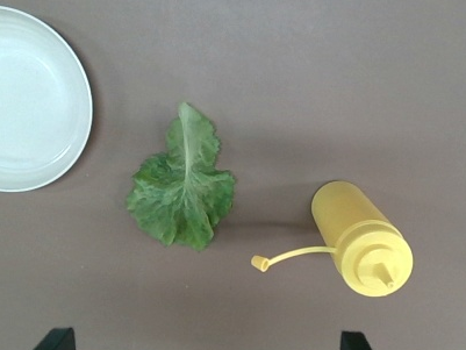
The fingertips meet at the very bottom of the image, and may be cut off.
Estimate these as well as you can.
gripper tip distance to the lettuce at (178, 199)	36.0 centimetres
